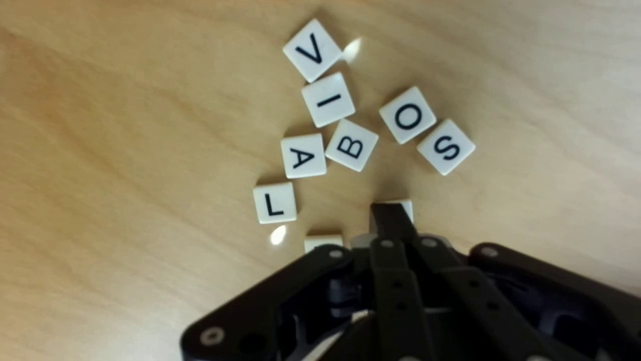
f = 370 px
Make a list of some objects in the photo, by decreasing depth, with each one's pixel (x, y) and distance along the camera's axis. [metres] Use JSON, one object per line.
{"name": "white letter tile", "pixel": [276, 203], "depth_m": 0.172}
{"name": "white letter tile", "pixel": [303, 156], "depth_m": 0.165}
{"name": "white letter tile", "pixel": [351, 145], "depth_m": 0.163}
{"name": "white letter tile", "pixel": [447, 146], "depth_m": 0.161}
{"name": "white letter tile", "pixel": [409, 115], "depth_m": 0.158}
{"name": "white letter tile", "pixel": [328, 100], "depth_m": 0.158}
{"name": "white letter tile", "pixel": [312, 50], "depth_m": 0.152}

